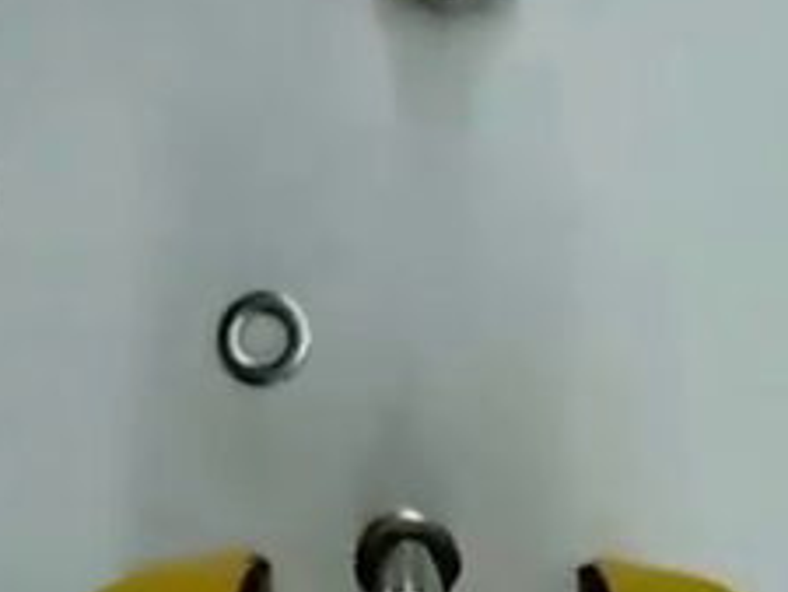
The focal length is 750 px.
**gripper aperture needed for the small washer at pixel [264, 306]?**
1.9 centimetres

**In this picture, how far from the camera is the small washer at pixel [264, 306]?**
15.4 centimetres

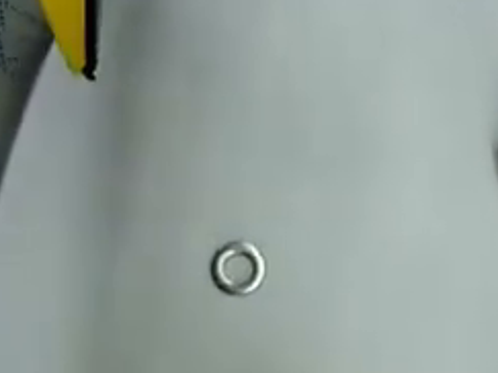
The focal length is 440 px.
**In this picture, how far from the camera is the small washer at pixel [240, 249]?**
15.9 centimetres

